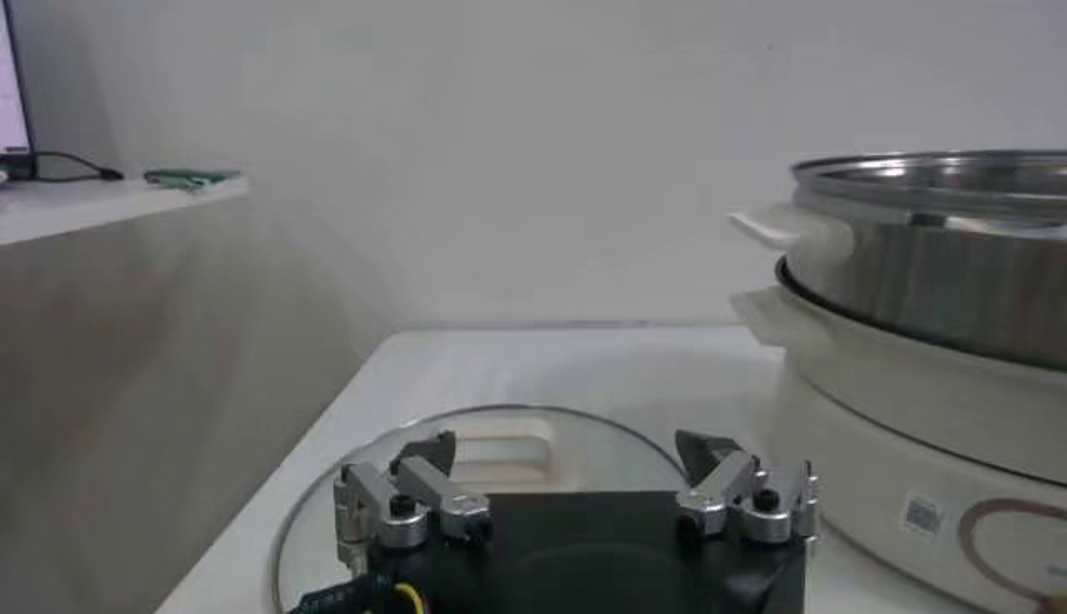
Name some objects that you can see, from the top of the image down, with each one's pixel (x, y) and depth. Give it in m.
- stainless steel steamer pot: [962, 251], 0.237 m
- white electric cooker: [652, 384], 0.556 m
- glass pot lid: [499, 447], 0.357 m
- white electric cooker: [947, 466], 0.264 m

